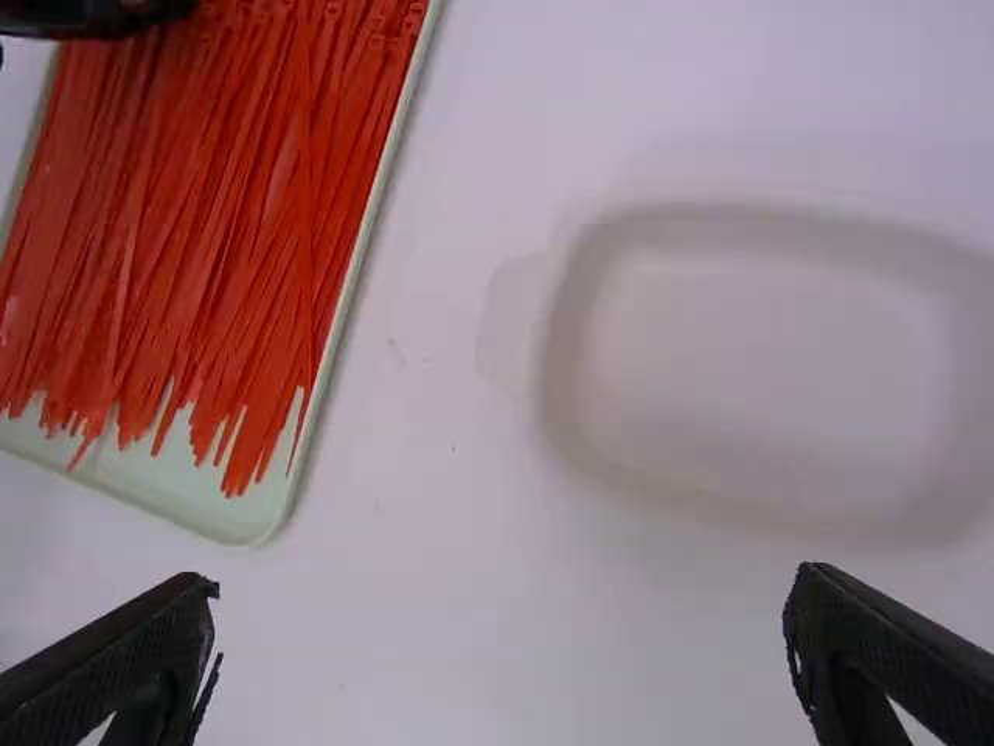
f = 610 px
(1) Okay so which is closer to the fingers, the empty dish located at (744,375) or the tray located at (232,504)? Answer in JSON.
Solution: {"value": "empty dish"}
